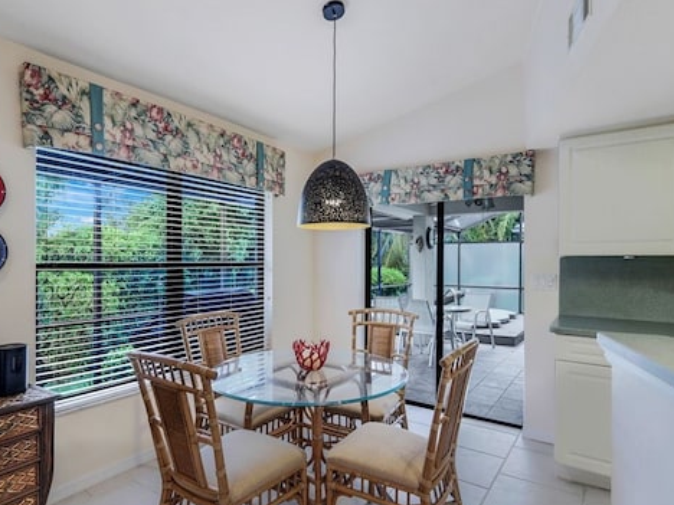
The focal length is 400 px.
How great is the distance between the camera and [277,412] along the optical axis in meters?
2.54

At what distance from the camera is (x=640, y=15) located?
1441 millimetres

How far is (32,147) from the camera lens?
2156mm

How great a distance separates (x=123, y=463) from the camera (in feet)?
8.45

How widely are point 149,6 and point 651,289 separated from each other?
358cm

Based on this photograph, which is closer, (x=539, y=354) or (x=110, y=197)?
(x=110, y=197)

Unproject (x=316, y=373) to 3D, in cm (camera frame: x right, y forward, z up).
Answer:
(-13, 232, -72)

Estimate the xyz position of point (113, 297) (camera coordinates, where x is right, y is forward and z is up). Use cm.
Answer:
(-151, 261, -30)

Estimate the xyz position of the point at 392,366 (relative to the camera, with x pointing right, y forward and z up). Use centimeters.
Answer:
(35, 255, -73)

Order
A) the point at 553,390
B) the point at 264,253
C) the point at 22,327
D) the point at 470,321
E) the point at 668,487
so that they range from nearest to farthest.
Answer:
the point at 668,487
the point at 22,327
the point at 553,390
the point at 264,253
the point at 470,321

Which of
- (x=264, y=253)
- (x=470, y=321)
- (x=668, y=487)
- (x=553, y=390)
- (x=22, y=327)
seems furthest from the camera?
(x=470, y=321)

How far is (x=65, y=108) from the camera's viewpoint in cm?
226

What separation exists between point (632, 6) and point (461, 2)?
4.16 ft

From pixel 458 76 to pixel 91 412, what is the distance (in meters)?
3.68

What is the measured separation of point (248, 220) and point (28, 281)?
188 cm

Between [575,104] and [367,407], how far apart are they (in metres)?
2.16

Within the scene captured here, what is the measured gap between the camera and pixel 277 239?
154 inches

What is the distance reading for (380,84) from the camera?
3.24 metres

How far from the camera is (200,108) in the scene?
3.10 meters

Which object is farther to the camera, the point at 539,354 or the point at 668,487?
the point at 539,354

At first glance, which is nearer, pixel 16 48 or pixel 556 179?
pixel 16 48

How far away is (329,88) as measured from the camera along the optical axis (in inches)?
124

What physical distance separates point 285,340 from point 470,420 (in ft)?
6.09
